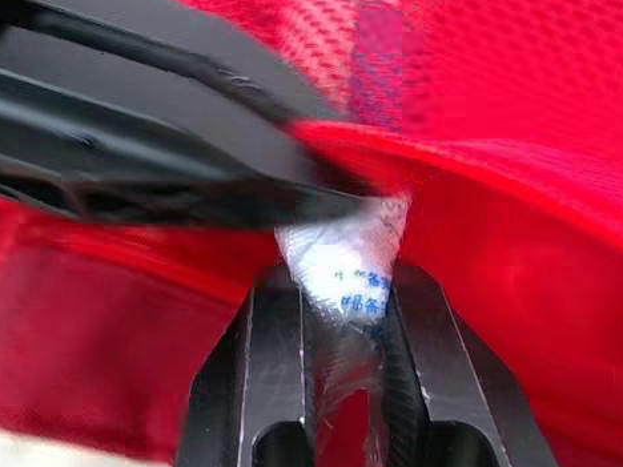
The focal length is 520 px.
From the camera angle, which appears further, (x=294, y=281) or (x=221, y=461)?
(x=294, y=281)

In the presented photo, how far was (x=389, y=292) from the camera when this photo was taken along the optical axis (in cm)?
7.7

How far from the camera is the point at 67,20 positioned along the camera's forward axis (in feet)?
0.24

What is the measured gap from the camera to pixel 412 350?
0.07 metres

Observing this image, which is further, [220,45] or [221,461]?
[220,45]

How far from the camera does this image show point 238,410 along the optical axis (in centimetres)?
5.9

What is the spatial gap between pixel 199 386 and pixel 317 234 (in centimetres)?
2.7

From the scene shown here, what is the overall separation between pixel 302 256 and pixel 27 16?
2.13 inches

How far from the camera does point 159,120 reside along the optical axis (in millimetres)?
70

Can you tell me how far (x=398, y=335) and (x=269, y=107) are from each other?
3.8 centimetres

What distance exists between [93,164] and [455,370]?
0.06 meters

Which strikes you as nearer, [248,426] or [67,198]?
[248,426]

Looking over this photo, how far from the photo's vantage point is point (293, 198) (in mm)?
76

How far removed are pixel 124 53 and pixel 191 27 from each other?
0.035 feet

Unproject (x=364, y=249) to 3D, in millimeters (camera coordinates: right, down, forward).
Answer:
(8, 2, 76)

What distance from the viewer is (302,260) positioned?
7.6 centimetres

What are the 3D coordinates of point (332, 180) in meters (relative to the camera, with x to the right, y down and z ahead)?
(0.003, -0.008, 0.076)

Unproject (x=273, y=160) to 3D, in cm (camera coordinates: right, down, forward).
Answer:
(-0.6, -1.1, 7.6)

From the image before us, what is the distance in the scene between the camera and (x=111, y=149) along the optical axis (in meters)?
0.07

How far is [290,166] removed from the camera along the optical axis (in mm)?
75
